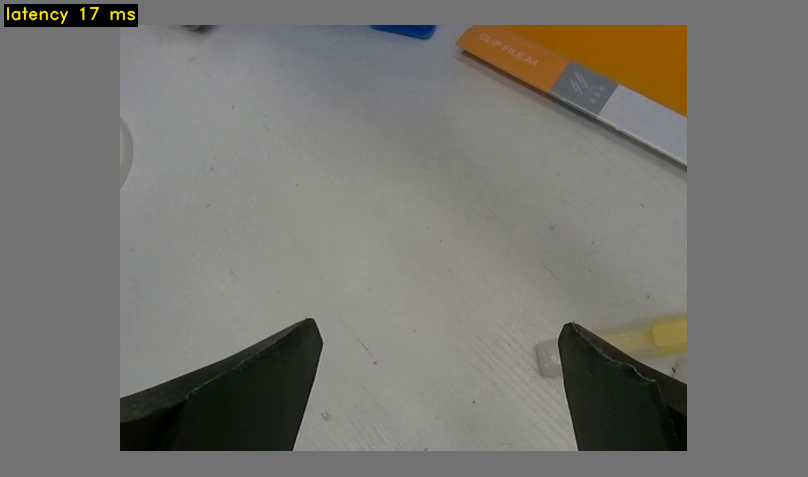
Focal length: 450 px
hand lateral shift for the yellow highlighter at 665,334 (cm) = 13.9 right
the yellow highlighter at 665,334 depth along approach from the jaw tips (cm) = 7.6
